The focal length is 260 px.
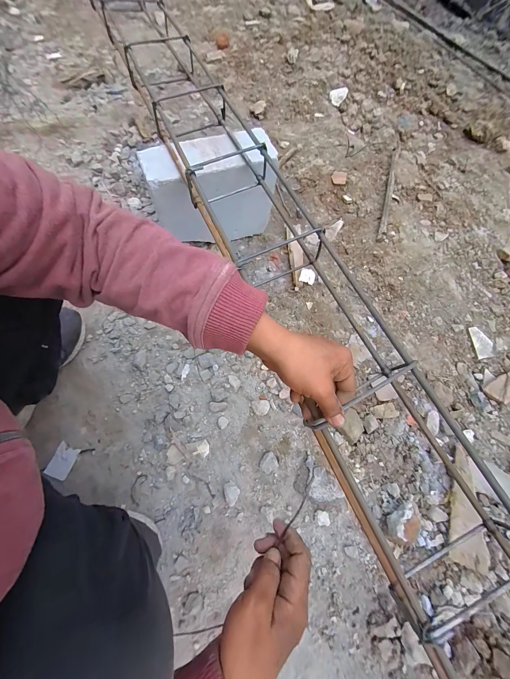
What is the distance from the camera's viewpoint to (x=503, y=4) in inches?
47.02

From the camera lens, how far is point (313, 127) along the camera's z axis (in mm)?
885

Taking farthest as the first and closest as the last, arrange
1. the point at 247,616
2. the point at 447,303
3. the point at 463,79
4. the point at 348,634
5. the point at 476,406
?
the point at 463,79 > the point at 447,303 > the point at 476,406 > the point at 348,634 > the point at 247,616

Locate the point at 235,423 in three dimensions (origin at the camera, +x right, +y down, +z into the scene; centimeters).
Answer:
(-4.0, 17.1, 52.6)

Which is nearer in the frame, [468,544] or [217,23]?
[468,544]

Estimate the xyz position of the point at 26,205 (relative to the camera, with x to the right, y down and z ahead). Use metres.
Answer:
(-0.154, -0.090, 0.174)

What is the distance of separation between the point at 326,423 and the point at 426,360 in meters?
0.420

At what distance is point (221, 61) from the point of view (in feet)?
3.375

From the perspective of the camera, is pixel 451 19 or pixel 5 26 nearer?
pixel 5 26

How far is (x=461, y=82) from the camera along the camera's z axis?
1.081 meters

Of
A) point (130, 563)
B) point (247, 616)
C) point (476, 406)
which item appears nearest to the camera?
point (130, 563)

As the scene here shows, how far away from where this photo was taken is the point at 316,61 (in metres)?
1.067

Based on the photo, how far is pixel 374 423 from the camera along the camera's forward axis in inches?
20.50

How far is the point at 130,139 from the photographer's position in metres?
0.808

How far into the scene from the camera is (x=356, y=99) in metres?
0.961

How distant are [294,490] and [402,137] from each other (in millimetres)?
1147

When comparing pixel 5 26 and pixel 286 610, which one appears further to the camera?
pixel 5 26

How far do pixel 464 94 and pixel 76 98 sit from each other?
1499 millimetres

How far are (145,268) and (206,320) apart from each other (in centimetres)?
6.7

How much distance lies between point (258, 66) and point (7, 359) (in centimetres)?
132.2

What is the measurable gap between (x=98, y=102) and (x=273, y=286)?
37.76 inches

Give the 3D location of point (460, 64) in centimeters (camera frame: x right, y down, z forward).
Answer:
(91.5, -122.3, 115.1)

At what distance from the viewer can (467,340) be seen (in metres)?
0.586
